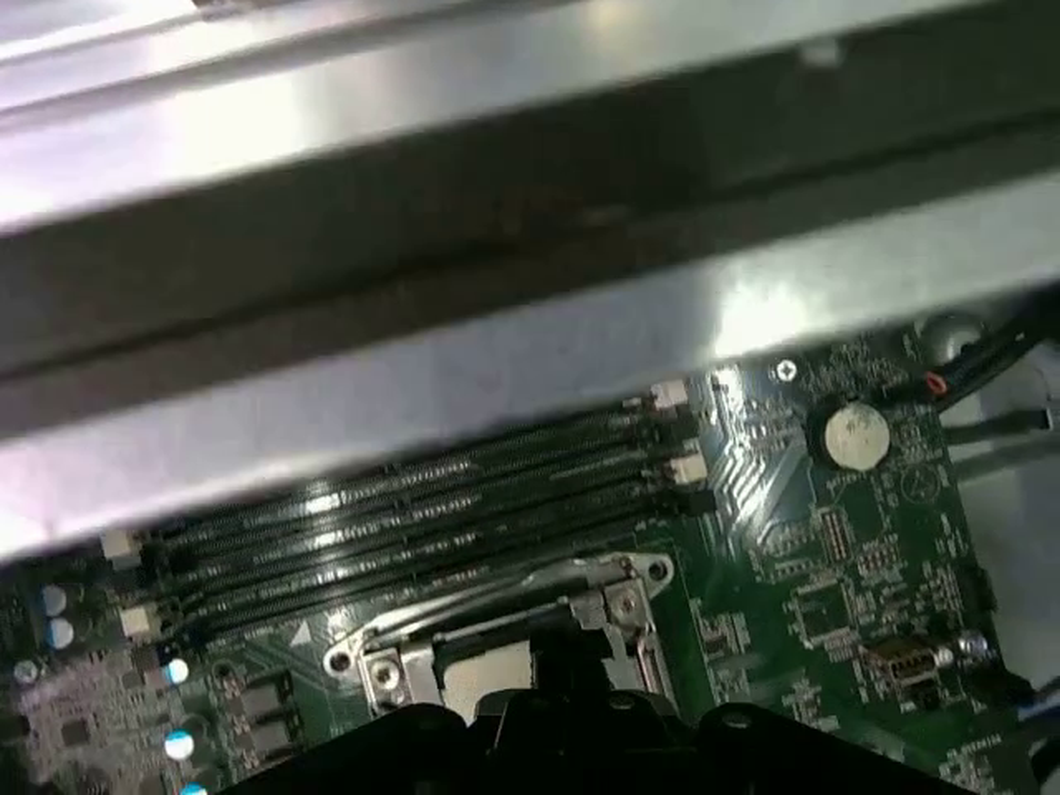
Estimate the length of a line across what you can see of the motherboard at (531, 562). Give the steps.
Physical size ≈ 28.1 cm
Endpoints: (18, 564), (975, 562)
Size in pixels = √((975 − 18)² + (564 − 562)²) = 957 px
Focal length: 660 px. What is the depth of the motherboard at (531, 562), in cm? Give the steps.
Depth = focal length × physical size / size in pixels = 660 × 28.1 / 957 = 19.4 cm
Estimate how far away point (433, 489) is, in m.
0.19
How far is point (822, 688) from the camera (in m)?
0.20
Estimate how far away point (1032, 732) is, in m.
0.20
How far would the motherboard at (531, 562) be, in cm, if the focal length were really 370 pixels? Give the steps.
Depth = focal length × physical size / size in pixels = 370 × 28.1 / 957 = 10.9 cm
